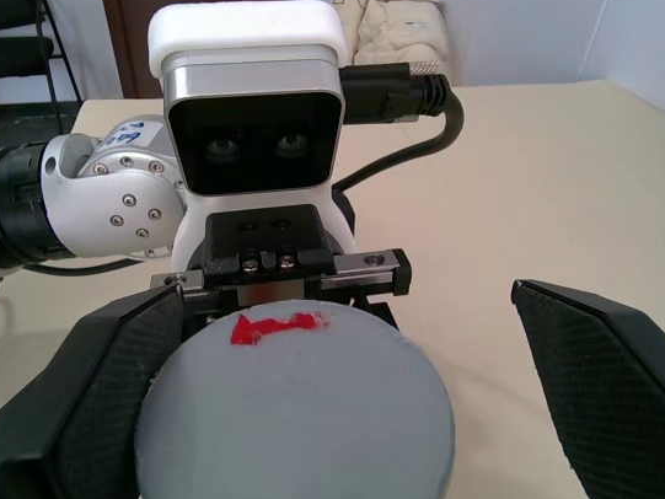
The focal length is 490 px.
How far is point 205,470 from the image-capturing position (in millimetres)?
65

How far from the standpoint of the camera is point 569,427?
84mm

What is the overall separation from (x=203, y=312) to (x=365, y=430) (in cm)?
7.1

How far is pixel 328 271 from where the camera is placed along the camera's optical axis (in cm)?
13.7

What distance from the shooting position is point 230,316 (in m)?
0.09

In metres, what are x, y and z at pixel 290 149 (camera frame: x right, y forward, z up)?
(-0.011, 0.130, 0.027)

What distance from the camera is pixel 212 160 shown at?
0.13 metres

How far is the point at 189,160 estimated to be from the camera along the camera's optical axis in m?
0.12

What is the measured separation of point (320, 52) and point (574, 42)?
2.892ft

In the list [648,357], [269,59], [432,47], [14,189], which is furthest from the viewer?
[432,47]

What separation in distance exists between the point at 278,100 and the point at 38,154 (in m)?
0.14

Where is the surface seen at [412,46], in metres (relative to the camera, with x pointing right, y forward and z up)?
(0.190, 1.182, 0.490)

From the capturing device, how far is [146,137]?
0.20m

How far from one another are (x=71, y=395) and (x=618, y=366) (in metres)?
0.07

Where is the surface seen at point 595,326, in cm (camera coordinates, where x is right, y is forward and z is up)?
(4.1, 7.7, -1.2)

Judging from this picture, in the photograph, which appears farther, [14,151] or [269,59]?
[14,151]

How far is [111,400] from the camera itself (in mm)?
68

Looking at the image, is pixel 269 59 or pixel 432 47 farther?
pixel 432 47

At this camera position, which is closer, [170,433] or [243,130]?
[170,433]

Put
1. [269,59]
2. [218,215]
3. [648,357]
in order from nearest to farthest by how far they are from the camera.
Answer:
[648,357] < [269,59] < [218,215]

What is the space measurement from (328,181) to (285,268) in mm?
35

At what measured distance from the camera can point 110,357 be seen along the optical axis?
0.225 feet
